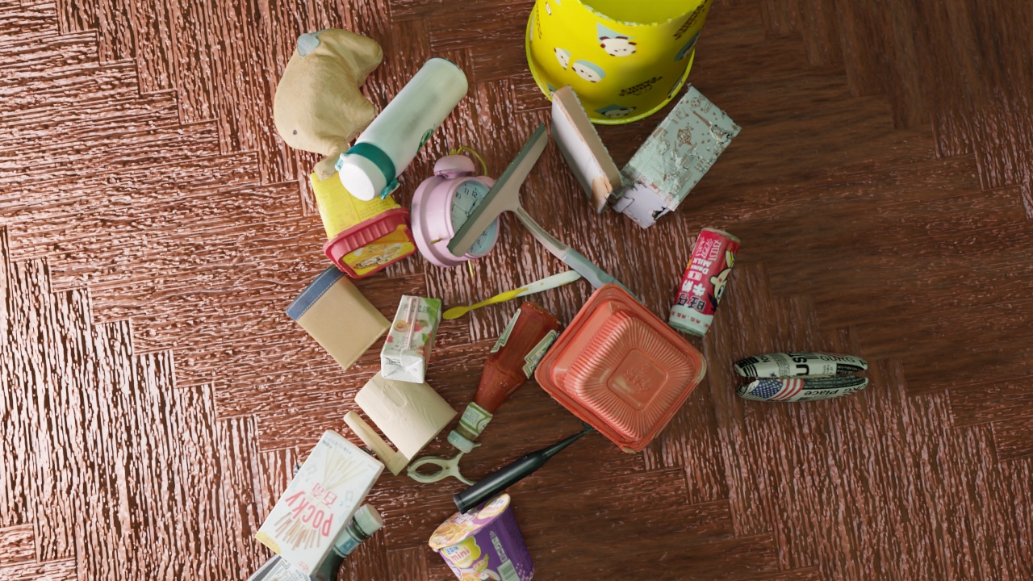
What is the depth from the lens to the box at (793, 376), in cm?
93.6
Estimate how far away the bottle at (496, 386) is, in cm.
94.0
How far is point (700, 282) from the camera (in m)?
0.926
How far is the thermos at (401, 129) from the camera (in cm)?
91.3
